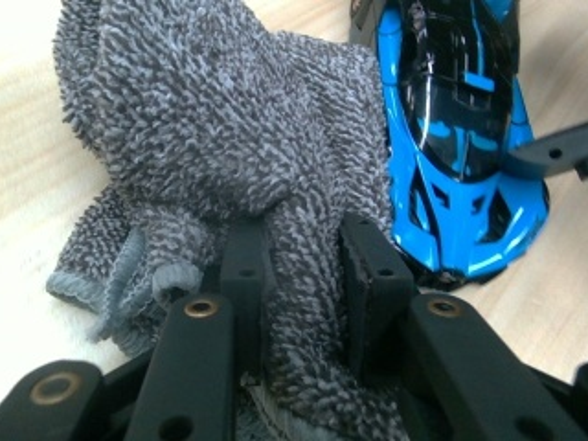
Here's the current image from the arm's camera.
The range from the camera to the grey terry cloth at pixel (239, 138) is 8 cm.
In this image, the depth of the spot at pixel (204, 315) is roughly 6 cm.
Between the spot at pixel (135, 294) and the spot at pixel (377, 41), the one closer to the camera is the spot at pixel (135, 294).
